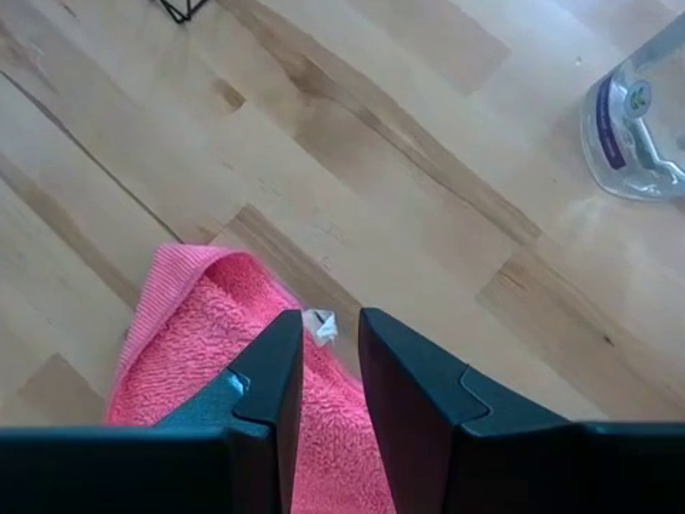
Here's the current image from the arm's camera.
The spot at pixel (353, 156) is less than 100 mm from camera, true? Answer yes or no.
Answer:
No
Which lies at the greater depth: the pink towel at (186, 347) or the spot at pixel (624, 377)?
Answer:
The spot at pixel (624, 377)
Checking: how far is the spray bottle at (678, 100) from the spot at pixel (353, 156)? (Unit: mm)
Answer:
Roughly 154 mm
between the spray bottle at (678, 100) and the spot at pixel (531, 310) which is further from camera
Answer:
The spot at pixel (531, 310)
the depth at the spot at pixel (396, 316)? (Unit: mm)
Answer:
Roughly 262 mm
